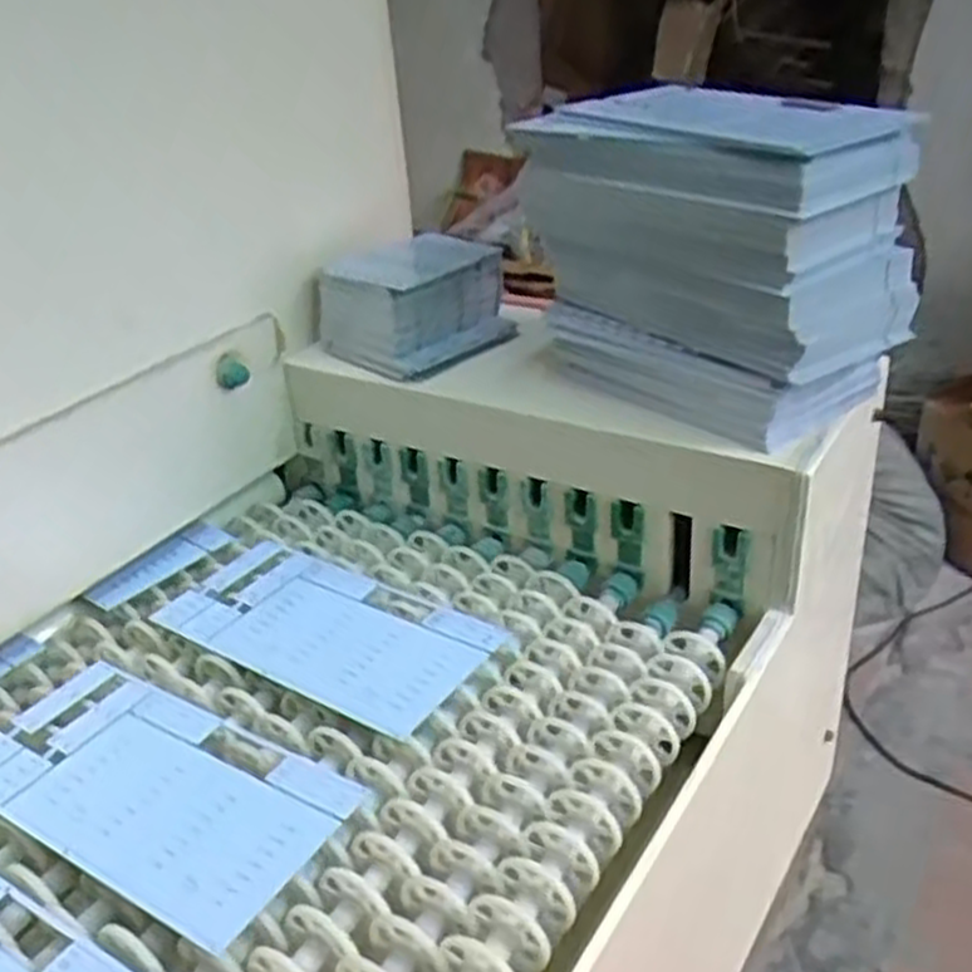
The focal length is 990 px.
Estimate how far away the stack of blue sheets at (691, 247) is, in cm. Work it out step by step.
Opposite edges: (511, 139), (918, 139)
Actual size ~ 26.8 cm
Size in pixels = 918 - 511 = 407 px
Distance = focal length * actual size / size in pixels = 990 * 26.8 / 407 = 65.2 cm
